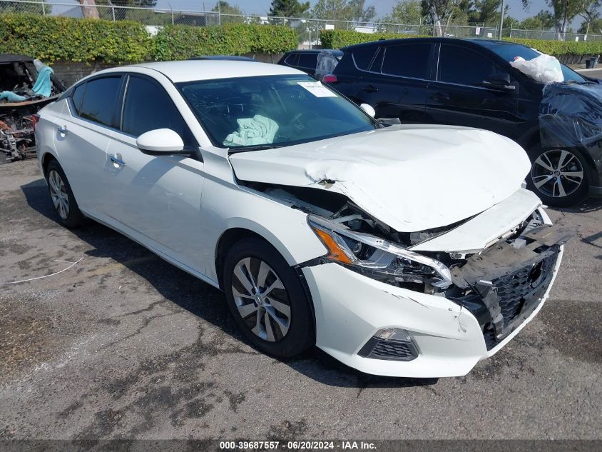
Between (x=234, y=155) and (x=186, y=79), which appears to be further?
(x=186, y=79)

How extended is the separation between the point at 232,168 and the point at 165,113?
0.94 metres

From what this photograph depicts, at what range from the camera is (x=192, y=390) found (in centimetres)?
282

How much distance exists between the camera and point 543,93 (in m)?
5.66

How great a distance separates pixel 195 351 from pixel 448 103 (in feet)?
15.5

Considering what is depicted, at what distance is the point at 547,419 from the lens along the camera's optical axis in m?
2.54

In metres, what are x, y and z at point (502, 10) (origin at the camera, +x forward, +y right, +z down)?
(26.88, 10.81, -11.56)

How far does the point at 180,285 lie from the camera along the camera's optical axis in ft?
13.4

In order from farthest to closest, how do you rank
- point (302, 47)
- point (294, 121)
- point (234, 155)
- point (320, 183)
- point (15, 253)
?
point (302, 47) > point (15, 253) > point (294, 121) > point (234, 155) > point (320, 183)

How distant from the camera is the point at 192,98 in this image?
3.62 meters

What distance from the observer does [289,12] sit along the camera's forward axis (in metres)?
69.7

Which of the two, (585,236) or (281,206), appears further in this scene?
(585,236)

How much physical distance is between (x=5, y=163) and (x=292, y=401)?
26.6 feet

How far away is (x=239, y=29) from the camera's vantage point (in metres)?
21.5

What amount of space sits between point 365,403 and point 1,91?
31.5 feet

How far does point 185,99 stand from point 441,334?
2372 mm

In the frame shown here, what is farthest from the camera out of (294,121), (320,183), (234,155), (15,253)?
(15,253)

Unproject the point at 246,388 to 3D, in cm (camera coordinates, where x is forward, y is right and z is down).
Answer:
(283, -31, 92)

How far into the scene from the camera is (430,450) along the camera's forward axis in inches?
93.0

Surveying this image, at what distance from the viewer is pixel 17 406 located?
2751mm

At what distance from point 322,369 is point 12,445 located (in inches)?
65.0

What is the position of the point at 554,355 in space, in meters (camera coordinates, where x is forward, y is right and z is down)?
(3.06, 1.55, 0.79)

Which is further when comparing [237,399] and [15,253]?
[15,253]
